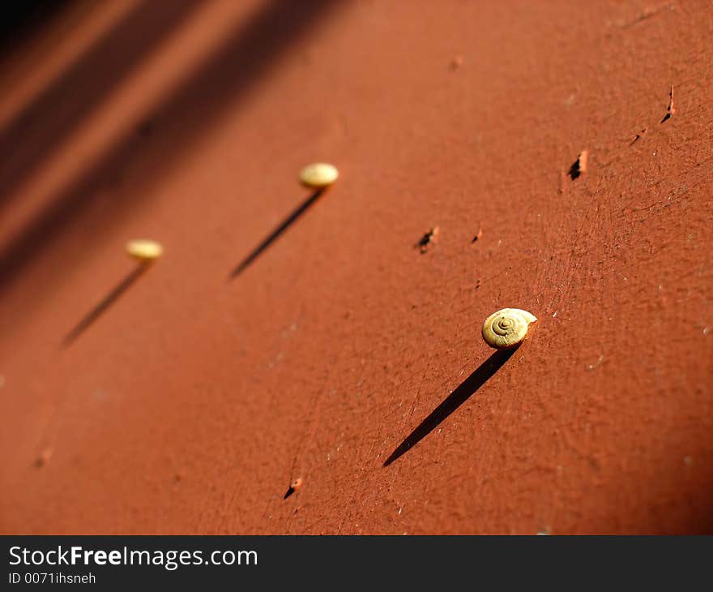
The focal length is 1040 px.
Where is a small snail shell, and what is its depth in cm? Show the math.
Pixel: (507, 328)
Opposite edges: (483, 338), (534, 315)
Size in pixels = sqrt((534 - 483)^2 + (338 - 315)^2) = 56 px
Physical size ≈ 1.1 cm
Depth = focal length * physical size / size in pixels = 1040 * 1.1 / 56 = 20.4 cm
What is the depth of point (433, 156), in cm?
27.7
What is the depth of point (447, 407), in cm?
21.1
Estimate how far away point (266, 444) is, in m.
0.238
